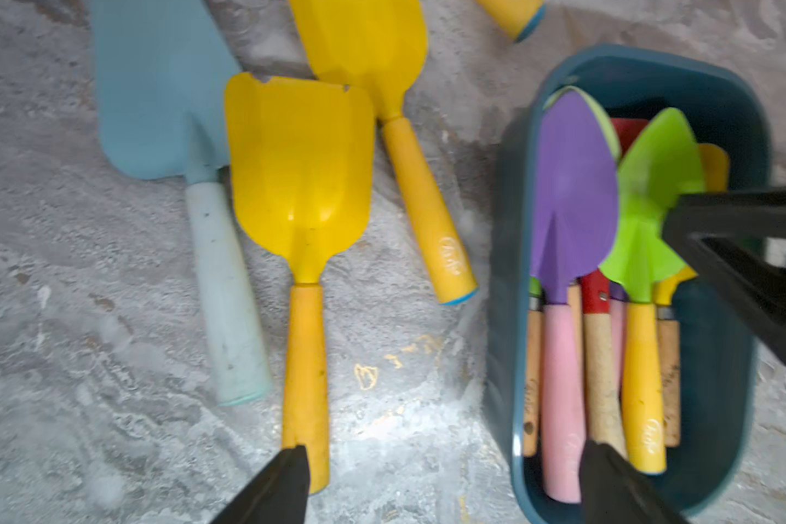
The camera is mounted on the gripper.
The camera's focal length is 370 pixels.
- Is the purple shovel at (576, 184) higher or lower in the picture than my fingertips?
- In the picture, the purple shovel at (576, 184) appears higher than the fingertips.
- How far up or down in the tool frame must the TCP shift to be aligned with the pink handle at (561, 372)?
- It's 6.4 cm down in the gripper's frame.
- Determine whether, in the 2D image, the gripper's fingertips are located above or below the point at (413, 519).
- In the 2D image, the gripper's fingertips are above the point at (413, 519).
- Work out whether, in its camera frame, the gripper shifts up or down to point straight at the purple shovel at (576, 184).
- Move up in the image.
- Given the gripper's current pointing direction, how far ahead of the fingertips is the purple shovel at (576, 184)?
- About 14.4 cm along the axis.
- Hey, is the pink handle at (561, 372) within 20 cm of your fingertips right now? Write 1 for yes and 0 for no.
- 1
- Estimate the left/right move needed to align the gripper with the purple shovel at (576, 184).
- Should be 7.6 cm right.
